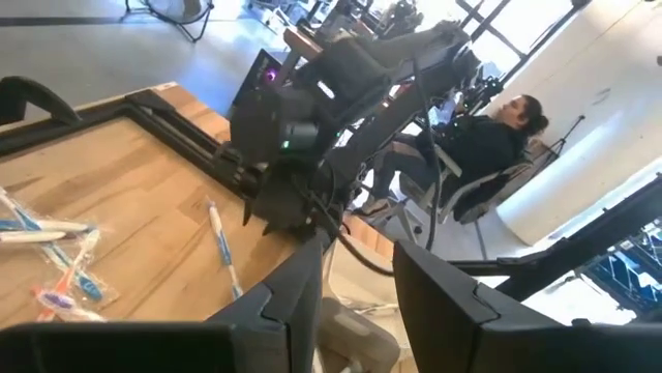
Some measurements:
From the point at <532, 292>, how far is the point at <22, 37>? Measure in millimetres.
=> Around 2500 millimetres.
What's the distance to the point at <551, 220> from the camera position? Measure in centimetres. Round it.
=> It's 407 centimetres away.
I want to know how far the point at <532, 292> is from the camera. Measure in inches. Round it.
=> The depth is 22 inches.
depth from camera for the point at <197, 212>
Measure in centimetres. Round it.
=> About 52 centimetres.
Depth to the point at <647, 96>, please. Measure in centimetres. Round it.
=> 357 centimetres from the camera.
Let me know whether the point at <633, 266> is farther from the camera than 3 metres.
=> yes
